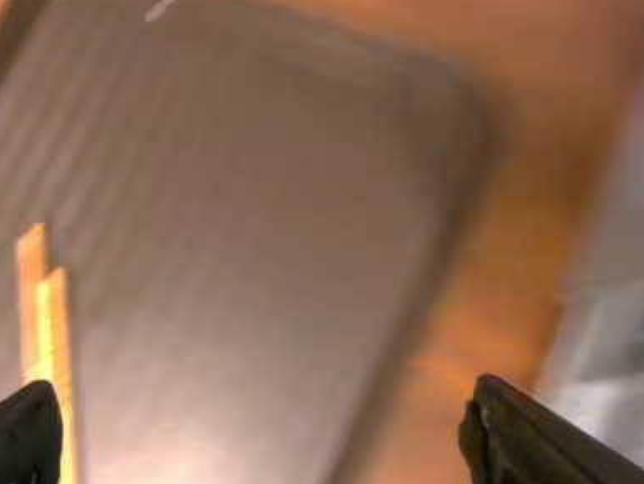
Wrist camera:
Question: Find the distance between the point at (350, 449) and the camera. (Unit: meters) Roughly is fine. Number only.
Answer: 0.27

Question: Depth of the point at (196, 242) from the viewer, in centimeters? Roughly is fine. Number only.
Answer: 29

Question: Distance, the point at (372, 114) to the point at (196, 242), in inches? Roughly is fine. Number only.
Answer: 5

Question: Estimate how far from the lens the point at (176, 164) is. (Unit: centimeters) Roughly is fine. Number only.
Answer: 30

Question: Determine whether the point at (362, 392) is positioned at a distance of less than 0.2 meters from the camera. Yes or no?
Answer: no

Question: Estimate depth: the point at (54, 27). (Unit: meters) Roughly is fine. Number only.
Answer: 0.31

